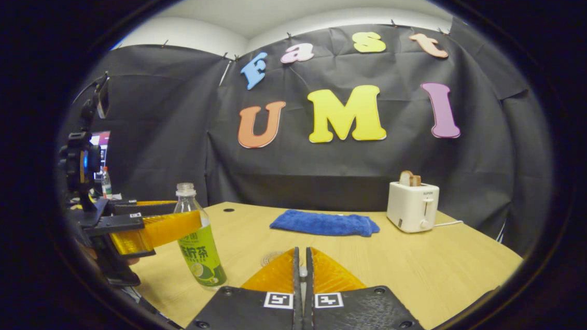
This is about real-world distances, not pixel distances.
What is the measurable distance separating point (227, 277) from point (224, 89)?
1357mm

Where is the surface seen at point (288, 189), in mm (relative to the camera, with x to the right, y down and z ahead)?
(-28, 146, 893)

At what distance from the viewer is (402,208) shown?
0.456m

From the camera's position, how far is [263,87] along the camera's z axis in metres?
0.999

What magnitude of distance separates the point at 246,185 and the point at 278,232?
1.864 ft

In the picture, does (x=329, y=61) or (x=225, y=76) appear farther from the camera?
(x=225, y=76)

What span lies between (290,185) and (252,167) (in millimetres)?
273

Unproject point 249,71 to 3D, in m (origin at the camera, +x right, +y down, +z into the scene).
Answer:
(-0.324, -0.801, 1.065)

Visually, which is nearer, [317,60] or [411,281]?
[411,281]

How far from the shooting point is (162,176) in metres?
0.867

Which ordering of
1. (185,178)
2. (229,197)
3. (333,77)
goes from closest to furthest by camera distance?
(333,77), (185,178), (229,197)

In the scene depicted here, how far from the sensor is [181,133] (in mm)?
910

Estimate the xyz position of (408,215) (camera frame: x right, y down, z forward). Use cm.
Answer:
(35.3, 16.4, 41.7)

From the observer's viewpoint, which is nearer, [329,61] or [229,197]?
[329,61]

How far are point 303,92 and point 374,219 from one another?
79.7 centimetres

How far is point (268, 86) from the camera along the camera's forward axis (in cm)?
98.1

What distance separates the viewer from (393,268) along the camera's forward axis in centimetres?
24.6

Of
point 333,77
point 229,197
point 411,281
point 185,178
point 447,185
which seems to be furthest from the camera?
point 229,197

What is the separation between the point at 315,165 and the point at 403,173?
41.5 centimetres

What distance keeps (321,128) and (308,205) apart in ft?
1.464

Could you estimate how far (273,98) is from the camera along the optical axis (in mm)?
957

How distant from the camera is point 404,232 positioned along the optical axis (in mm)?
421

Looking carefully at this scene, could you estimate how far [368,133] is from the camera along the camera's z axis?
0.708 meters
